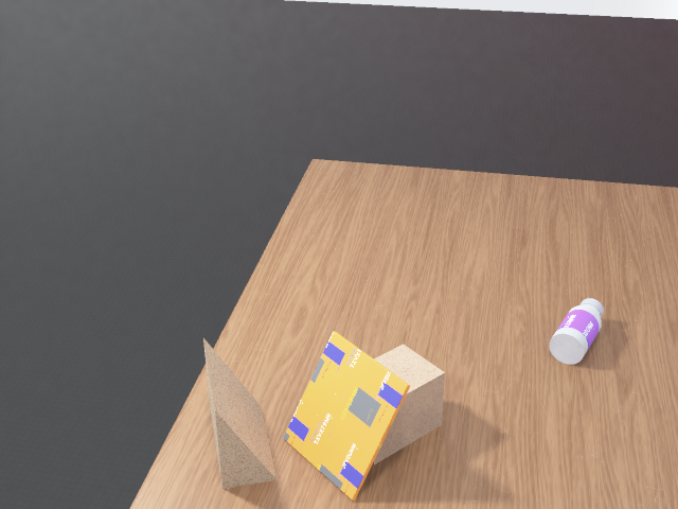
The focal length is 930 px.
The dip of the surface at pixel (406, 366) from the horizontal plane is 0°.
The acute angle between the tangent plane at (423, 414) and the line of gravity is 0°.
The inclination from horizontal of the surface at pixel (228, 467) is 90°.
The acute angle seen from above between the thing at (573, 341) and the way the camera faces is 31°.
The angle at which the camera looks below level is 31°.
